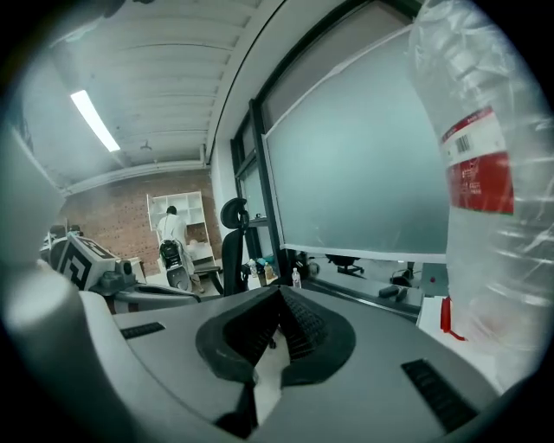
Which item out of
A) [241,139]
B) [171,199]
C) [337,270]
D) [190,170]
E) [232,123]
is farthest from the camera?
[190,170]

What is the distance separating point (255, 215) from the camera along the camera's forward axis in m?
1.83

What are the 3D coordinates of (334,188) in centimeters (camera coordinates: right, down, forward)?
(36.0, -22.2, 79.7)

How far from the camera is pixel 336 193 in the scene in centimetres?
79.2

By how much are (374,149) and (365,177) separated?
16.0 centimetres

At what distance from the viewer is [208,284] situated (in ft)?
7.86

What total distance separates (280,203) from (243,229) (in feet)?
2.14

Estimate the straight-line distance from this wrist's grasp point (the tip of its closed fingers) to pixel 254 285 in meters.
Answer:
1.51

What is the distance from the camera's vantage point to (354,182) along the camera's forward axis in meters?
0.68

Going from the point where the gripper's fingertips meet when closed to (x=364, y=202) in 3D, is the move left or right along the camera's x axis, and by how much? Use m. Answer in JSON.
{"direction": "right", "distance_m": 0.487}

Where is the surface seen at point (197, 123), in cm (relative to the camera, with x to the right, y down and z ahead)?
(-140.7, -171.3, 171.5)

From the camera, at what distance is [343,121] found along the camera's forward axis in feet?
2.06

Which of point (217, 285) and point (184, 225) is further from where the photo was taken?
point (184, 225)

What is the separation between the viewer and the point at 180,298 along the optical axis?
0.12m

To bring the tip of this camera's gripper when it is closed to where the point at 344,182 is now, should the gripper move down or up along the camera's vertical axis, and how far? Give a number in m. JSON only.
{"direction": "up", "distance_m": 0.294}

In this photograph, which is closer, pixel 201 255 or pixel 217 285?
pixel 217 285

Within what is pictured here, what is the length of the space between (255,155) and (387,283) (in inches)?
66.93

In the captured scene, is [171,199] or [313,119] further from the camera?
[171,199]

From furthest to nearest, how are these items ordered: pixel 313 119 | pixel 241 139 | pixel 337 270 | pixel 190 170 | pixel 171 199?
pixel 190 170
pixel 171 199
pixel 241 139
pixel 337 270
pixel 313 119

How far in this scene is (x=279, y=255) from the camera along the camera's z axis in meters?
1.38

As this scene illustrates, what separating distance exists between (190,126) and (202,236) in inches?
87.39

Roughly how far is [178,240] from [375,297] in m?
2.51

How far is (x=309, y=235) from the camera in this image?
42.18 inches

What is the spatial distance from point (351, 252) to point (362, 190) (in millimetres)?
390

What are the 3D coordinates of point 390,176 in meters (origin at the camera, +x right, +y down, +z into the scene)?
(0.549, -0.228, 0.507)

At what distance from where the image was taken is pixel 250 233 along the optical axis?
2210mm

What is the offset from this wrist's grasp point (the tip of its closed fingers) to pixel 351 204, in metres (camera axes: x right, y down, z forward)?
(0.440, -0.160, 0.620)
